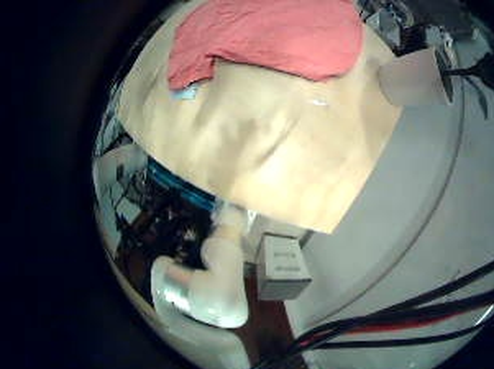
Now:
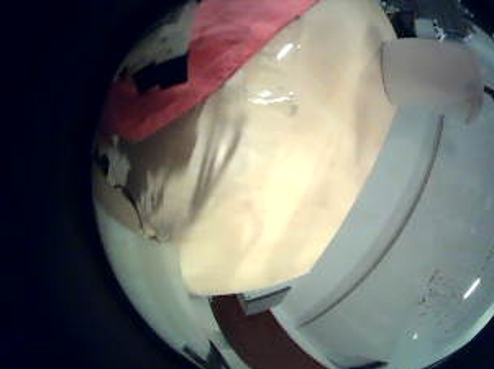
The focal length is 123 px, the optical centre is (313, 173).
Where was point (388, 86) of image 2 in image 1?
[385, 94]
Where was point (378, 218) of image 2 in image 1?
[403, 215]
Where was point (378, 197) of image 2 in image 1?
[404, 195]
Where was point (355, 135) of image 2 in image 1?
[362, 122]
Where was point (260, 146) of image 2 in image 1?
[314, 119]
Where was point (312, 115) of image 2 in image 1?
[336, 110]
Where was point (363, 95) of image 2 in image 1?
[365, 101]
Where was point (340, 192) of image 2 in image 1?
[356, 158]
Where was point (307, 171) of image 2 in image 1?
[334, 135]
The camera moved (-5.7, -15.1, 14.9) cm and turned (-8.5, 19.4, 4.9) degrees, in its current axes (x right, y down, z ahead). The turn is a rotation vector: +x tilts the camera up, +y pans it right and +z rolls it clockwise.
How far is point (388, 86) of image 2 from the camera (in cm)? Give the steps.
Match in image 1: (385, 94)
Lens distortion: too large to triangulate
Estimated depth ≈ 19.9 cm
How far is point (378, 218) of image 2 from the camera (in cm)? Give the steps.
Match in image 1: (403, 215)
Lens distortion: too large to triangulate
Estimated depth ≈ 63.3 cm
